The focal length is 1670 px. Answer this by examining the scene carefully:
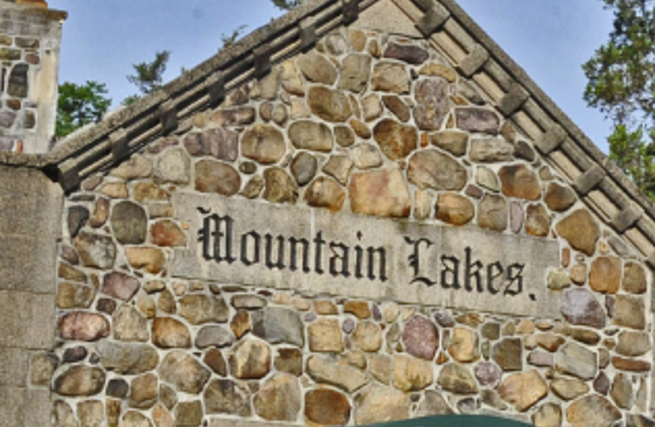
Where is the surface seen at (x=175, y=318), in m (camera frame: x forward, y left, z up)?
(13.57, 1.24, -0.85)

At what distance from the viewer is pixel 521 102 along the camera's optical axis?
15.2 meters

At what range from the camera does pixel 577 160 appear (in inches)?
604

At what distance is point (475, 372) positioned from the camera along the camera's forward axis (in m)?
14.6

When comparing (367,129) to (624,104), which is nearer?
(367,129)

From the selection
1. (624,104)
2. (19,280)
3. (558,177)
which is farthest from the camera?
(624,104)

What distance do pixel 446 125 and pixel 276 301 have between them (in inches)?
92.5

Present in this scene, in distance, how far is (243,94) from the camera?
1425 cm

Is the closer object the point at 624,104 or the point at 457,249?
the point at 457,249

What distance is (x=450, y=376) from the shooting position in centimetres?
1452

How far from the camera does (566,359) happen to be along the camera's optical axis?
15012 mm

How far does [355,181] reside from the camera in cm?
1450

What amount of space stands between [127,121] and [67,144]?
61 cm

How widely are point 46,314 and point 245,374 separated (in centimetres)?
176

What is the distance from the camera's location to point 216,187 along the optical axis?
14.0 m

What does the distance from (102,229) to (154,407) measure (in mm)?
1496

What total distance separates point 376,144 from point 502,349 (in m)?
2.12

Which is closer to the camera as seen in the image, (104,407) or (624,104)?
(104,407)

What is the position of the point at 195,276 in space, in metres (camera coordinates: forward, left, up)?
(13.72, 1.08, -0.52)

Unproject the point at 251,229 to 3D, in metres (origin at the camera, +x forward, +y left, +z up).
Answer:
(14.00, 0.63, -0.13)

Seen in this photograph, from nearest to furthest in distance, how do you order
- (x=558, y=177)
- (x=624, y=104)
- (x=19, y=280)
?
(x=19, y=280), (x=558, y=177), (x=624, y=104)

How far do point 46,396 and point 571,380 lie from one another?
190 inches

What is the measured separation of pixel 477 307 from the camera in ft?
48.4
